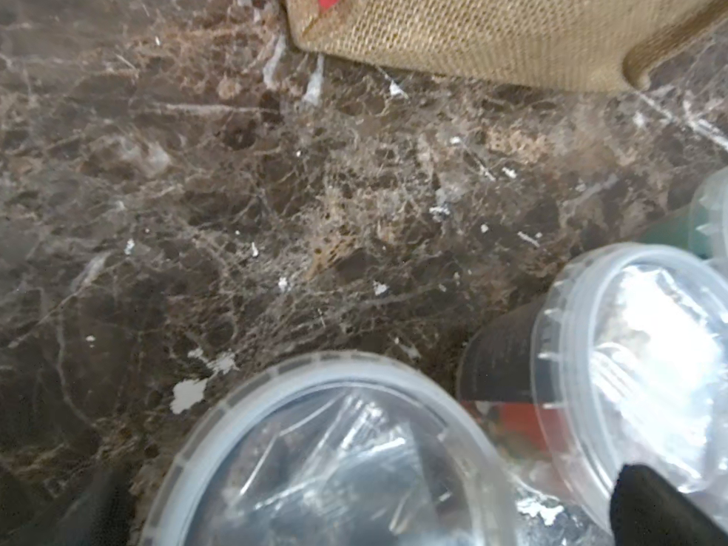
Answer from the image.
which nearer the point at [678, 153] or the point at [335, 137]	The point at [335, 137]
the point at [614, 82] distance from lens	23.0 cm
est. distance the point at [338, 528] to the point at [335, 137]	12.5 cm
the point at [694, 234] distance from viewpoint	15.5 cm
the point at [406, 423] z-depth	9.9 cm
distance camera to the point at [638, 152]	23.7 cm
